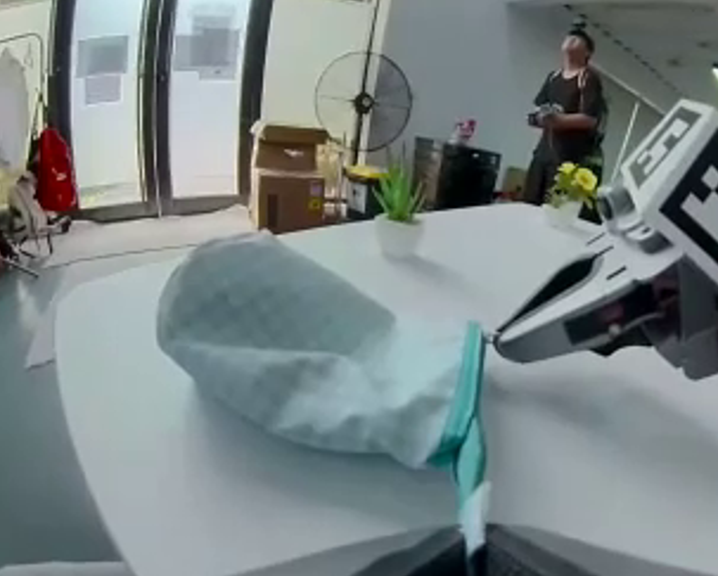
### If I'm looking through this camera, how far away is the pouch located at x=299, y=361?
18.8 cm

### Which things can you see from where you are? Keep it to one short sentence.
I can see a pale fabric pouch with teal trim, two potted plants, a white table, a large fan, cardboard boxes, a person and robot grippers.

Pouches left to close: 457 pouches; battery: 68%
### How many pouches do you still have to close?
I still have 457 pouches to close.

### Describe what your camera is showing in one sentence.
A soft, pale pouch with a teal edge lies on a white table between robot grippers, while a person stands in the background near a fan and some boxes.

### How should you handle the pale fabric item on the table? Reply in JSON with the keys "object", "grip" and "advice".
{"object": "pale fabric pouch with teal edge", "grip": "gentle pinch on the teal edge", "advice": "Move slowly and keep the fabric from snagging or slipping, since it is soft and changes shape easily."}

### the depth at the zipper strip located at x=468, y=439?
14.9 cm

